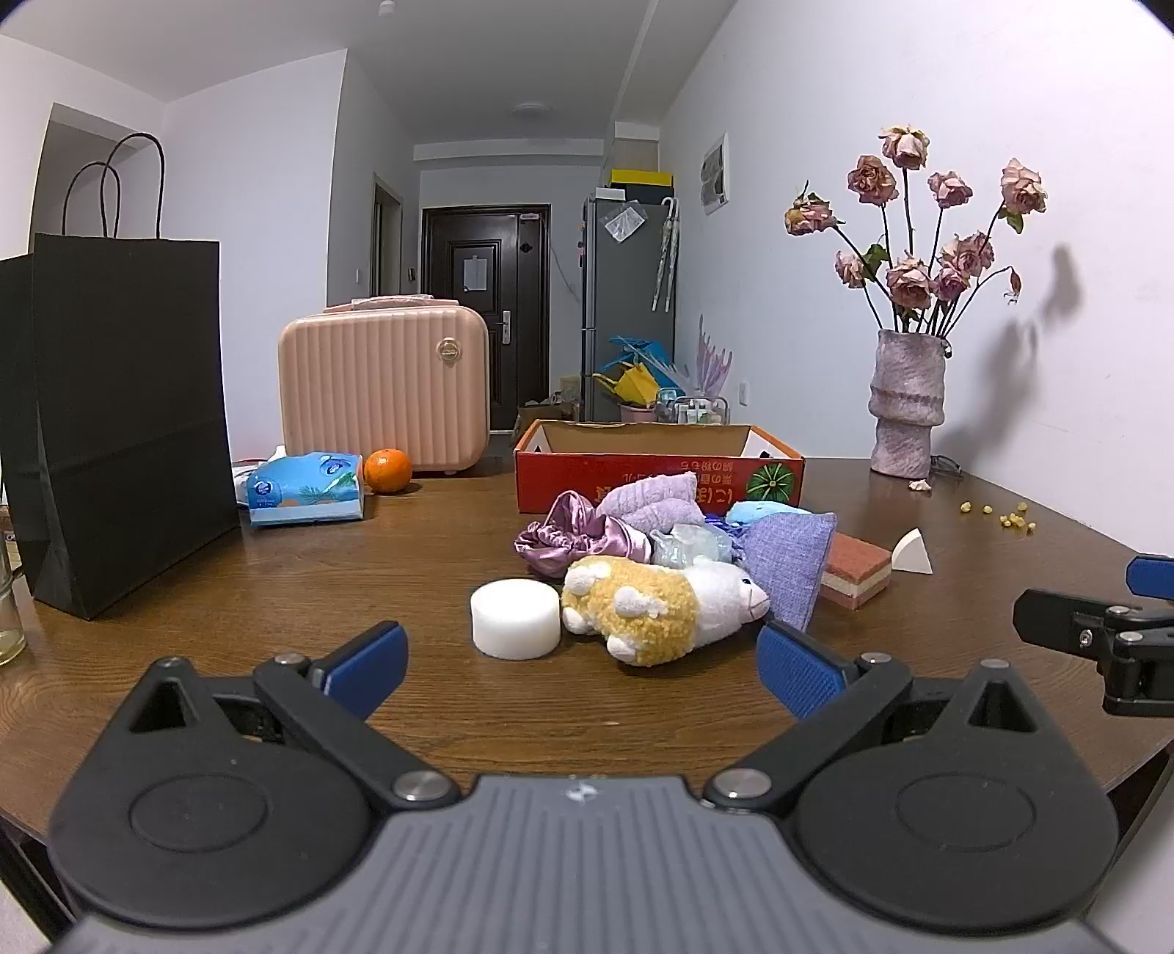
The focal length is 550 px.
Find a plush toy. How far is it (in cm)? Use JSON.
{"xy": [654, 614], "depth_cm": 31.4}
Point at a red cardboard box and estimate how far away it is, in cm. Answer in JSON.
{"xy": [739, 461], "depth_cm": 59.8}
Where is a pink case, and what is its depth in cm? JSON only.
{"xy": [368, 376], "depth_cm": 71.2}
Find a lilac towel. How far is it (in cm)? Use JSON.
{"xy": [789, 548], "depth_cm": 35.9}
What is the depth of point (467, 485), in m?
0.733
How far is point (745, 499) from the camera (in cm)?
61.3
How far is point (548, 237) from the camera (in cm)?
470.6
